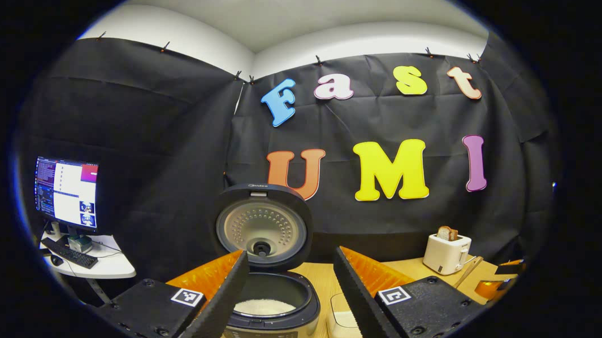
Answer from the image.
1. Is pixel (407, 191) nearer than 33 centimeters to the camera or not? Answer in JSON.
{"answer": false}
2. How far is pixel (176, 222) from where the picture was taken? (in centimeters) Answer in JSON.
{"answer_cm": 72.6}
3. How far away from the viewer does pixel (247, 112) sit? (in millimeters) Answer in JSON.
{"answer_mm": 1114}
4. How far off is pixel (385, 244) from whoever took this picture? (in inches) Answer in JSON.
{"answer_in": 26.0}
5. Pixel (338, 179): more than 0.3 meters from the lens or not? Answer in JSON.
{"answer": true}
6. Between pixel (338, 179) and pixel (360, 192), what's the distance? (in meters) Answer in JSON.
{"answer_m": 0.120}
